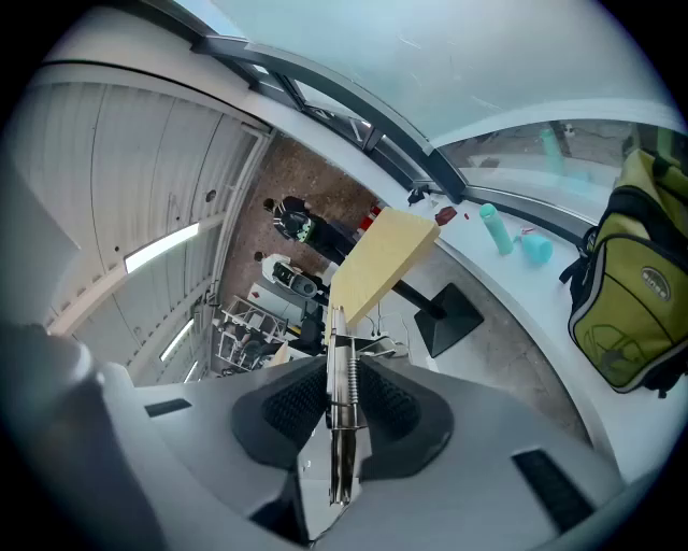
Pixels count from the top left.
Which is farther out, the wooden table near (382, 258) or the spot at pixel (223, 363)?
the spot at pixel (223, 363)

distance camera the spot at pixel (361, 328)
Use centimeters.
176.0 centimeters

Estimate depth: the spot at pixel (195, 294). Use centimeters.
321.9 centimeters

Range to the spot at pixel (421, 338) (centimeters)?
110.0 centimeters

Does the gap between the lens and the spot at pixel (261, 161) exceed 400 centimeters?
no

